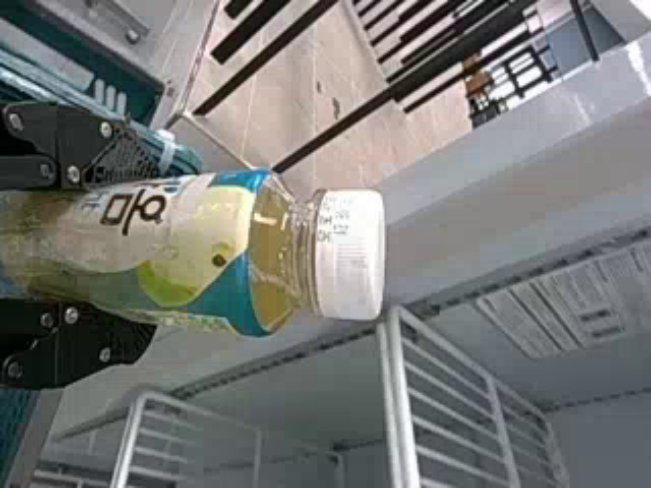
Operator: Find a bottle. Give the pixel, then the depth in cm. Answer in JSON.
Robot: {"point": [198, 245], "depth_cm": 13}
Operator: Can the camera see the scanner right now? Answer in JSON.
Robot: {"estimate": false}
